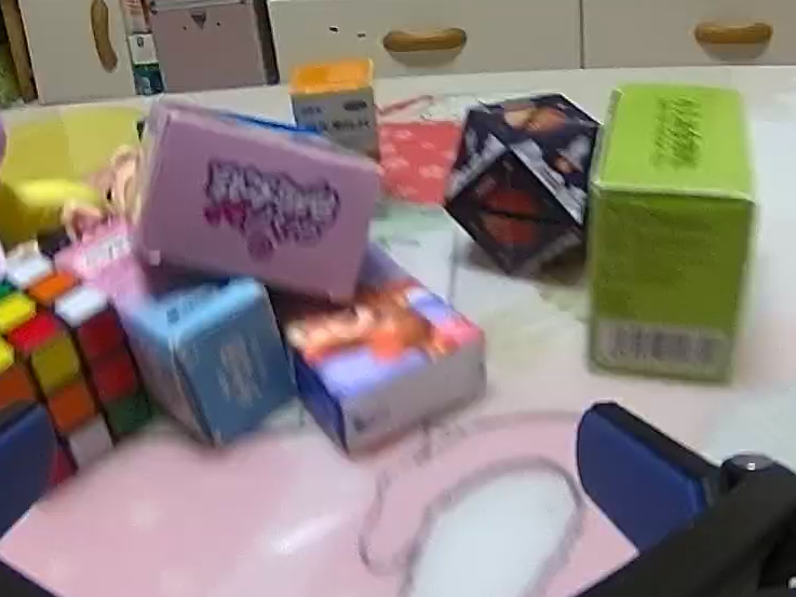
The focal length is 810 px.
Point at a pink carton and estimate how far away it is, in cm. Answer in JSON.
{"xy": [278, 207], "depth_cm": 24.3}
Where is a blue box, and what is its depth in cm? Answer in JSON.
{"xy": [205, 343], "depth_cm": 22.8}
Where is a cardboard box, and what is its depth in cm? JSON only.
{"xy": [517, 182], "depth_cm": 27.3}
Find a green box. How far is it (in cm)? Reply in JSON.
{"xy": [674, 188], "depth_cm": 20.4}
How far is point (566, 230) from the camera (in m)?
0.273
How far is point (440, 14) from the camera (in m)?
1.254
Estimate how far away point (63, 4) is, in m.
1.413
